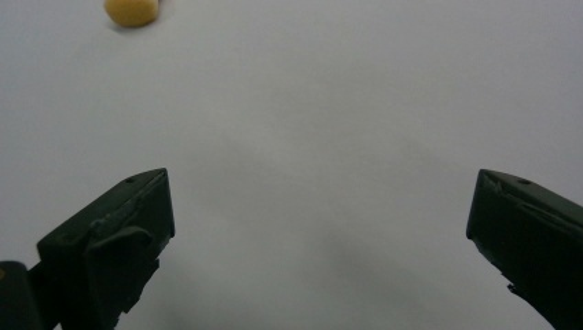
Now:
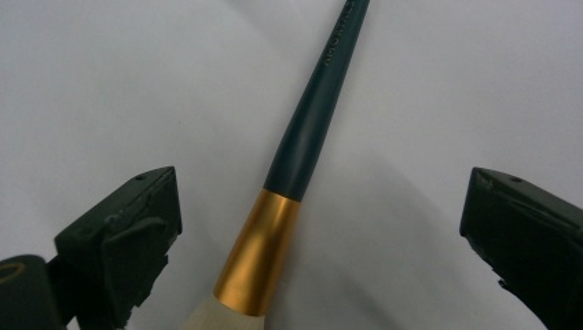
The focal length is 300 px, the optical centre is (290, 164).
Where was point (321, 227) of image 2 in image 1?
out of view
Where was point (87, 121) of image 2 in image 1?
out of view
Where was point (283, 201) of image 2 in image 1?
out of view
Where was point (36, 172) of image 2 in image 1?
out of view
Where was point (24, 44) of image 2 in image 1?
out of view
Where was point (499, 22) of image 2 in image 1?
out of view
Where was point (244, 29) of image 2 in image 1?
out of view
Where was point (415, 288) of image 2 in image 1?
out of view
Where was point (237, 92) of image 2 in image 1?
out of view
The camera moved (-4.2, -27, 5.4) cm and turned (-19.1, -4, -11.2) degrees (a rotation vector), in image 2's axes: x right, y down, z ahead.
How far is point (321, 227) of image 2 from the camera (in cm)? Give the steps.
In image 1: out of view, so can't triangulate
Depth by eye ≈ 12.8 cm
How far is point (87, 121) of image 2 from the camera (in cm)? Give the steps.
In image 1: out of view, so can't triangulate
Depth by eye ≈ 14.0 cm
